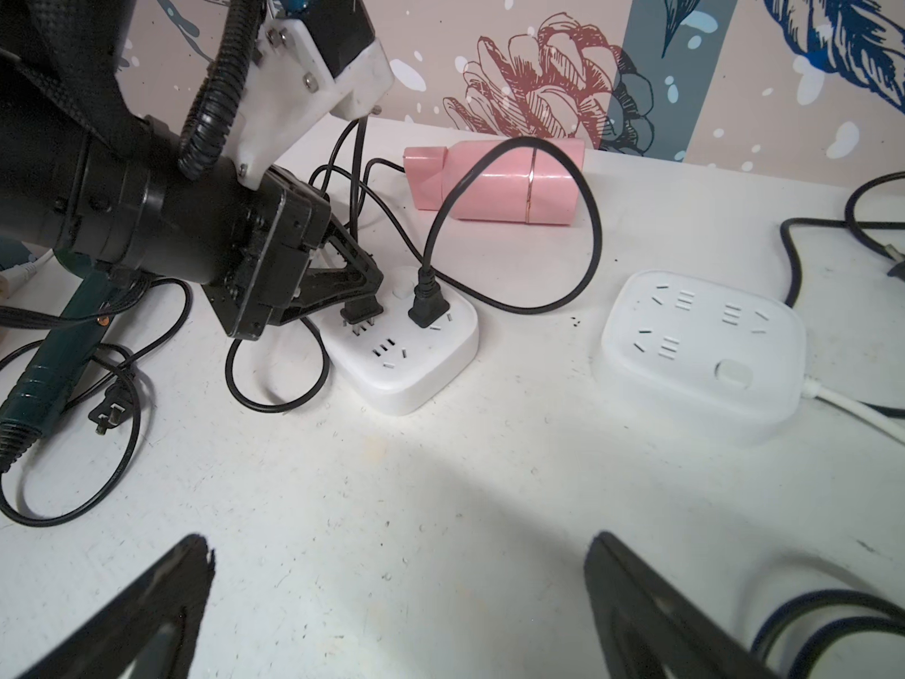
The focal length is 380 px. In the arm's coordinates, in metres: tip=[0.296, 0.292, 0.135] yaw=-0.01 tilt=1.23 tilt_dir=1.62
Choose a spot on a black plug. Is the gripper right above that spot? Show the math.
Black plug: pixel (429, 307)
Where the gripper would land: (440, 637)
Gap right in the picture ≈ 0.006 m, ignoring height (the point only appears left of the landing spot because of the viewpoint)
Gap up in the picture ≈ 0.163 m
Picture right, in the arm's axes = (cos(yaw), sin(yaw)) = (cos(-0.01), sin(-0.01)) = (1.000, -0.010)
Picture up, in the arm's axes = (-sin(yaw), cos(yaw)) = (0.010, 1.000)
Move = gap right × picture right + gap up × picture up = 0.006 × (1.000, -0.010) + 0.163 × (0.010, 1.000) = (0.008, 0.163) m
New position = tip + move = (0.296, 0.292) + (0.008, 0.163) = (0.304, 0.455) m
Distance to move = √(0.008² + 0.163²) = 0.163 m
Lined up (within 0.02 m)? 0.163 ≥ 0.02, so no
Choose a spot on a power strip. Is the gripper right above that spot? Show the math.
Power strip: pixel (396, 359)
Where the gripper would land: (440, 637)
Gap right in the picture ≈ -0.018 m
Gap up in the picture ≈ 0.135 m
Picture right, in the arm's axes = (cos(yaw), sin(yaw)) = (cos(-0.01), sin(-0.01)) = (1.000, -0.010)
Picture up, in the arm's axes = (-sin(yaw), cos(yaw)) = (0.010, 1.000)
Move = gap right × picture right + gap up × picture up = -0.018 × (1.000, -0.010) + 0.135 × (0.010, 1.000) = (-0.017, 0.135) m
New position = tip + move = (0.296, 0.292) + (-0.017, 0.135) = (0.279, 0.427) m
Distance to move = √((-0.017)² + 0.135²) = 0.136 m
Lined up (within 0.02 m)? 0.136 ≥ 0.02, so no
